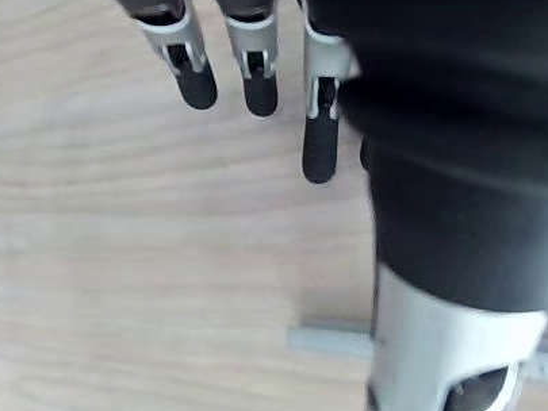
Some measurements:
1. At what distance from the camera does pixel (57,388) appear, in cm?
38.1 centimetres
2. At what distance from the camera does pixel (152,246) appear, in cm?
29.8 centimetres
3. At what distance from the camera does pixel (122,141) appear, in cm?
29.7 centimetres
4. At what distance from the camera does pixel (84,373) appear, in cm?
35.8 centimetres
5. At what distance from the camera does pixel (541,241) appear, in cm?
4.9 centimetres
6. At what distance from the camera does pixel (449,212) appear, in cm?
5.2 centimetres
